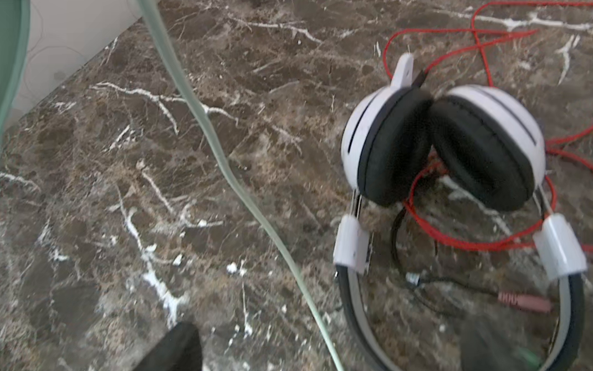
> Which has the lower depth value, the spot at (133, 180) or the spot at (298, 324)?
The spot at (298, 324)
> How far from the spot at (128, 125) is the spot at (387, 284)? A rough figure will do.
16 in
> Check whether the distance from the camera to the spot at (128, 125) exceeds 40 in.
Nope
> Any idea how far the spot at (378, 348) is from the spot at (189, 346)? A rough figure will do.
8 in
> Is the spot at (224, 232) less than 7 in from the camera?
Nope
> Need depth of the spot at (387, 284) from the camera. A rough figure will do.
13 in
